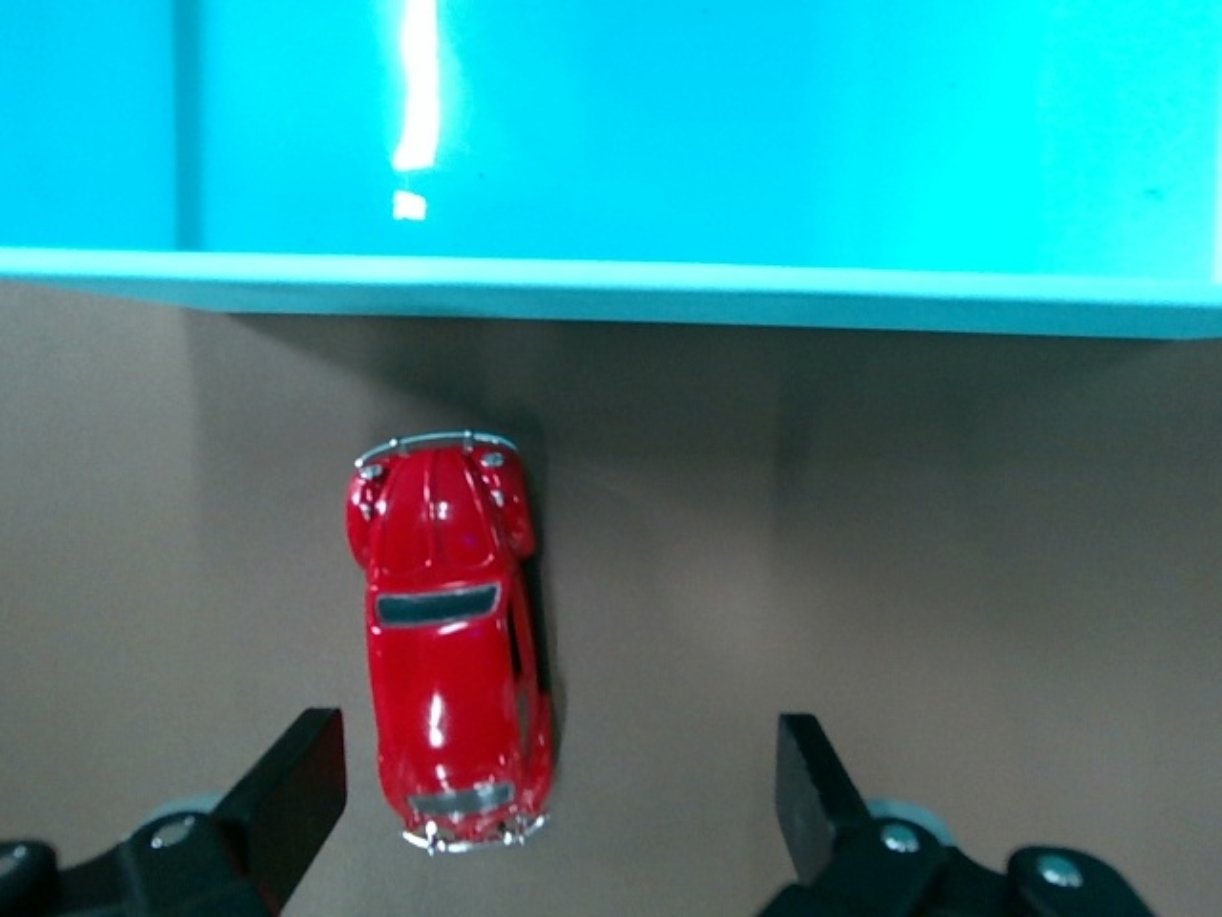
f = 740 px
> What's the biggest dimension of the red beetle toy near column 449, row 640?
0.11 m
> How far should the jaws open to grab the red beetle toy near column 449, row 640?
0.04 m
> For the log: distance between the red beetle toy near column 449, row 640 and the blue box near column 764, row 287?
0.12 m
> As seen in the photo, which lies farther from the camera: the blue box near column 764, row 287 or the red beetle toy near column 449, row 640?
the red beetle toy
